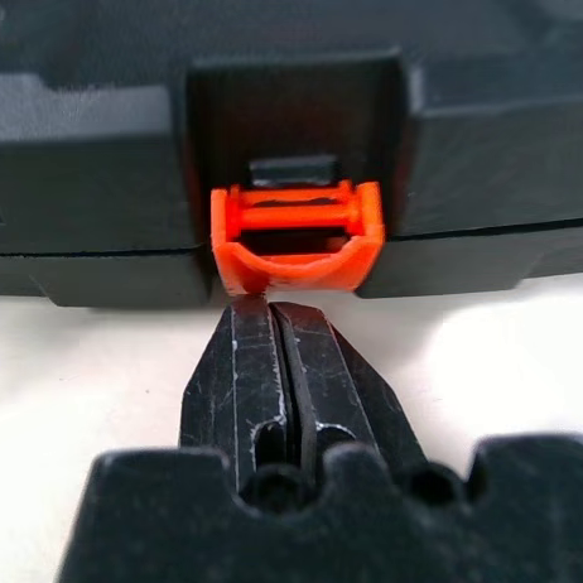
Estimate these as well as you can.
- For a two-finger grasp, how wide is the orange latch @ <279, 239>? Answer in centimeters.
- 1.9 cm
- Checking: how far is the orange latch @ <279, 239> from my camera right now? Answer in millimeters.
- 94 mm
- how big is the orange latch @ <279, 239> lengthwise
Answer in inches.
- 1.1 in
